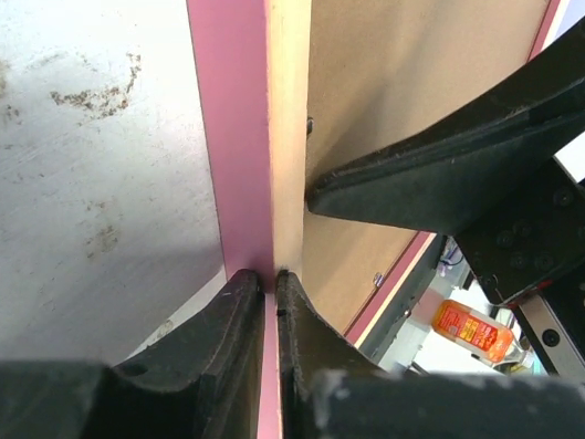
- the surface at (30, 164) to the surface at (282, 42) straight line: 2.0 inches
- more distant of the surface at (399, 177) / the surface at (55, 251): the surface at (399, 177)
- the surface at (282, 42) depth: 3.7 inches
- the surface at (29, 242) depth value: 3.5 inches
